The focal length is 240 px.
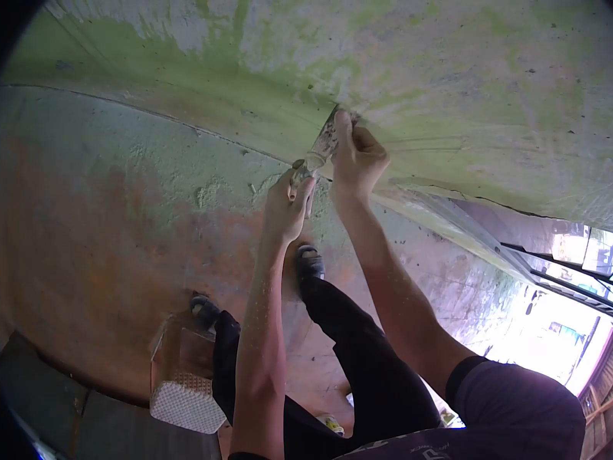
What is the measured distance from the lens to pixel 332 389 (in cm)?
121.6

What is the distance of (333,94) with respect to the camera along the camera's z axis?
24.9 cm

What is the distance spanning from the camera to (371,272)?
1.063 ft

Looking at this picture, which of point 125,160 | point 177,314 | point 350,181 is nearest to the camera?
point 350,181

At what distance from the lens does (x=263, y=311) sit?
0.324 metres

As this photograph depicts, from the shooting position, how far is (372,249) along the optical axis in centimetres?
31.0

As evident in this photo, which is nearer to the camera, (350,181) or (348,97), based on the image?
(348,97)

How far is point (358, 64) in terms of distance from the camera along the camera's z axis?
0.169m

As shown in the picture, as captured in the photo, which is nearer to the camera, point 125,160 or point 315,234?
point 125,160

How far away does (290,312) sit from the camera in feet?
3.281

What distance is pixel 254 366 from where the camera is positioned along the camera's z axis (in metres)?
0.290

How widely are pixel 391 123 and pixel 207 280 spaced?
84.1 centimetres

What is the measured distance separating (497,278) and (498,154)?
2.335m

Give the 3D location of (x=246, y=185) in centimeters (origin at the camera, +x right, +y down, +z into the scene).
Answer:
(-22.0, -16.2, 83.0)

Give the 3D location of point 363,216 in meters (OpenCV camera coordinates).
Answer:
(0.073, -0.018, 0.299)

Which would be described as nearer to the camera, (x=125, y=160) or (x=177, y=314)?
(x=125, y=160)

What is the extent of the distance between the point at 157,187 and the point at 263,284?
0.661 metres

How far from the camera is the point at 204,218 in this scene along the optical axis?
809mm

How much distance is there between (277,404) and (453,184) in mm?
474

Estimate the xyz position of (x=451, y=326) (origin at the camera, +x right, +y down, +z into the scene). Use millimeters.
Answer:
(1188, 813, 1565)

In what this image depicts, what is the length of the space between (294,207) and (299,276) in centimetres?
62.7

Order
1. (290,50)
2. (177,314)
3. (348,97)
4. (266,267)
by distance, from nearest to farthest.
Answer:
(290,50) < (348,97) < (266,267) < (177,314)

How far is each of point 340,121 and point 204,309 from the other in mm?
840
